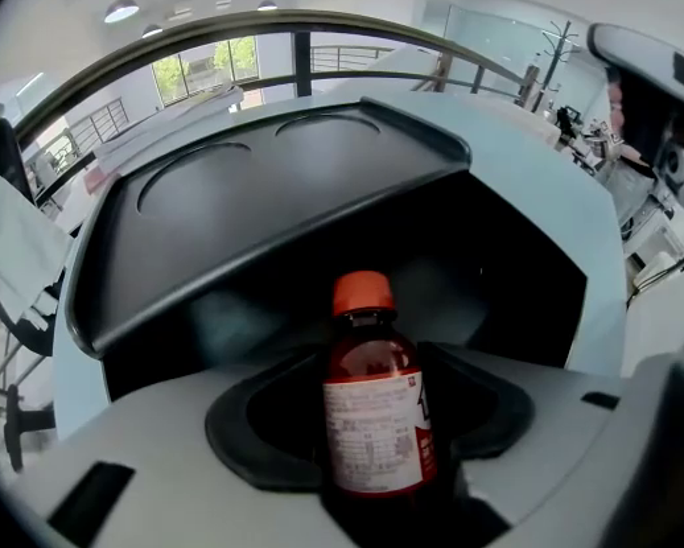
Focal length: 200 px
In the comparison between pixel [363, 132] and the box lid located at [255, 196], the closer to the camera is the box lid located at [255, 196].
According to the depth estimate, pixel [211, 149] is 12 centimetres from the camera.
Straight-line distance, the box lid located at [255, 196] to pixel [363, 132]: 10 centimetres.
